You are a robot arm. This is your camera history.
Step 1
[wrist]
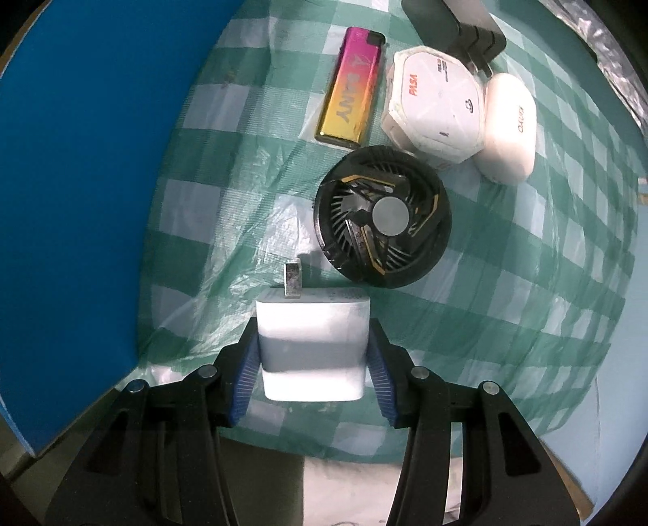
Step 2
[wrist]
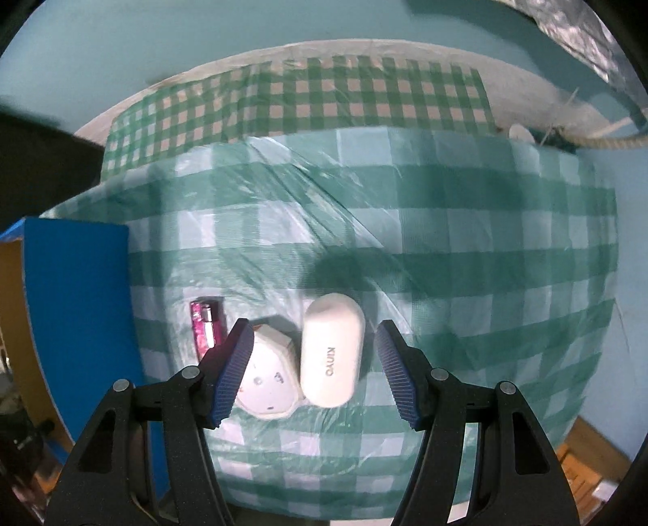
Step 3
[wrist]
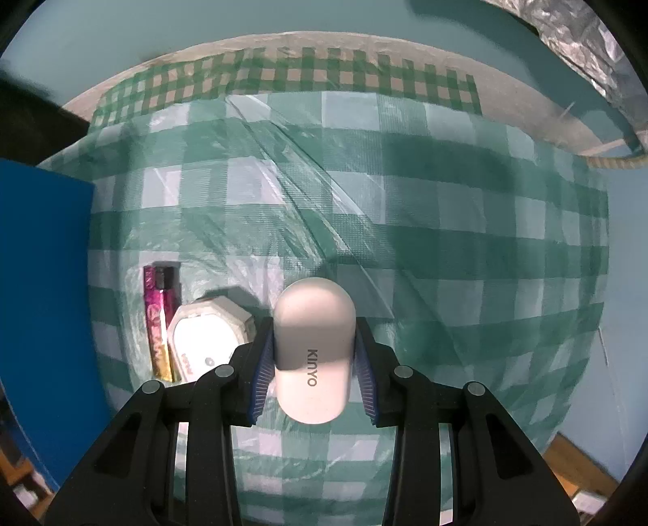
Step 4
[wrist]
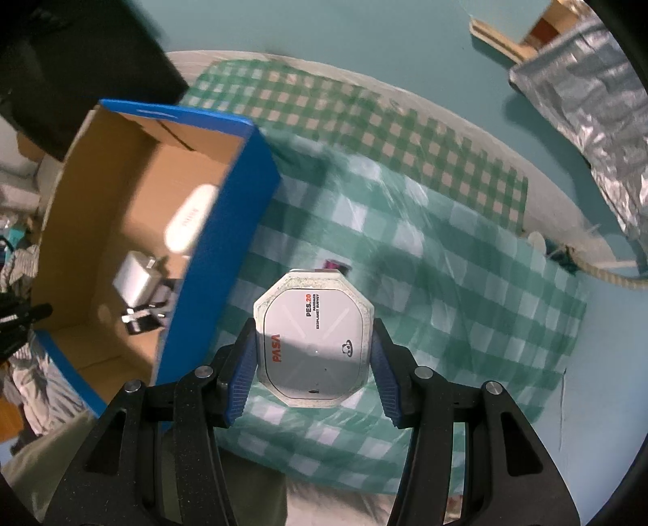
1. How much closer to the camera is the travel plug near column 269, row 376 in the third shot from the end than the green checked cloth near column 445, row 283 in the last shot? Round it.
9 cm
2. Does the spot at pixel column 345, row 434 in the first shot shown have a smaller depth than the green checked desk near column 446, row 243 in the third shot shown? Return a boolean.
False
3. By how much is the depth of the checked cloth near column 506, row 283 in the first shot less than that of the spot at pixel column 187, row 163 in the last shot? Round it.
12 cm
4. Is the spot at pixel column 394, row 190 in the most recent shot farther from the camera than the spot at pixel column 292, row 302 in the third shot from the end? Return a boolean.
True
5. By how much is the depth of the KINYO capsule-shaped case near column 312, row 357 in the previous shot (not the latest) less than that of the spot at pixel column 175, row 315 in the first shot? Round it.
5 cm
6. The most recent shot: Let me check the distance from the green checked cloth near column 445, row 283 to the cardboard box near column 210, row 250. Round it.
About 23 cm
